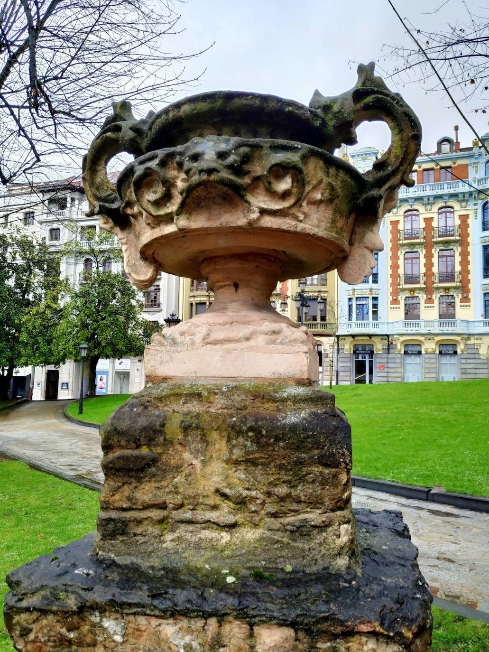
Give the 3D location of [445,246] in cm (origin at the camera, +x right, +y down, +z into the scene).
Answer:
(1274, -505, 2961)

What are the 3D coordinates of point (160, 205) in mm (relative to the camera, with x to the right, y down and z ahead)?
(-371, -529, 2051)

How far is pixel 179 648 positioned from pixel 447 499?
5.88 meters

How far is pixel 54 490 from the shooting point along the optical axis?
5.96m

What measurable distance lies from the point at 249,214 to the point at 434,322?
96.6 ft

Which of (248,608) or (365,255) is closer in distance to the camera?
(248,608)

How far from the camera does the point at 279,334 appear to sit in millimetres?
2125

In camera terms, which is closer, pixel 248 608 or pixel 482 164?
pixel 248 608

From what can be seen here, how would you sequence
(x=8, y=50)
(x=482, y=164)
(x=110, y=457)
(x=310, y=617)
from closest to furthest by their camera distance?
(x=310, y=617)
(x=110, y=457)
(x=8, y=50)
(x=482, y=164)

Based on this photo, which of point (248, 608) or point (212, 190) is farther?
point (212, 190)

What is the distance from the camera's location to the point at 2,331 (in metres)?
22.8

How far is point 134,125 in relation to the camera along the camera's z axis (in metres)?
2.27

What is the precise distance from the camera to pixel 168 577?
5.51 feet

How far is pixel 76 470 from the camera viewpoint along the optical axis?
7867mm

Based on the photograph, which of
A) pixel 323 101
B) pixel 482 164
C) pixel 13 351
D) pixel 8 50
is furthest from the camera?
pixel 482 164

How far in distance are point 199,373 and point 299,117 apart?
48.4 inches

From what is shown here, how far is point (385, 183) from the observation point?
224cm

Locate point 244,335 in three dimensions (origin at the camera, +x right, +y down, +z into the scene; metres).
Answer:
(0.00, 0.04, 2.11)

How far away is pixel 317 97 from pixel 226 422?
160 cm

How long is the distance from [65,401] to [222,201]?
26433 millimetres

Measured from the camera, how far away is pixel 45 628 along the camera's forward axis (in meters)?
1.60

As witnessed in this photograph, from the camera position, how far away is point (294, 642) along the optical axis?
149 cm

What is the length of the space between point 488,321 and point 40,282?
83.9 feet
